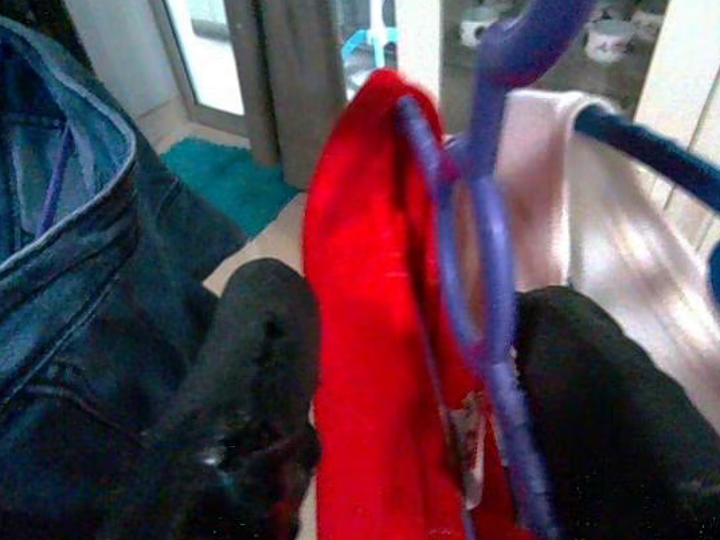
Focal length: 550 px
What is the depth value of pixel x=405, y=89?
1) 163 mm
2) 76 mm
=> 1
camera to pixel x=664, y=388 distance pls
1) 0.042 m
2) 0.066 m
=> 2
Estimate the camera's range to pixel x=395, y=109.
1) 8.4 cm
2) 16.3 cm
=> 2
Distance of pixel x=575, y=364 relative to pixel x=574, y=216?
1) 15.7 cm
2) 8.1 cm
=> 2
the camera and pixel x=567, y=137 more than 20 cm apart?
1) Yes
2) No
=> 2
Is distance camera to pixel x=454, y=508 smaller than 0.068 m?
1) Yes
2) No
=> 2
